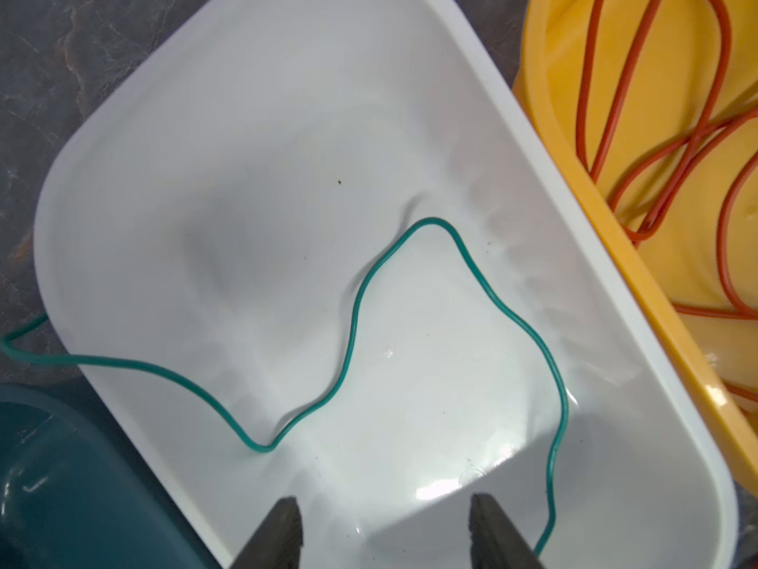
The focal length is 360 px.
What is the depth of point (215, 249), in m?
0.18
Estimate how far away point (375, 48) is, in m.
0.13
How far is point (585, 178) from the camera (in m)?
0.10
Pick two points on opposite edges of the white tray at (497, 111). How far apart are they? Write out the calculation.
True span ≈ 16.4 cm
Opposite edges: (163, 484), (592, 228)
Apparent span = √((592 - 163)² + (484 - 228)²) = 500 px
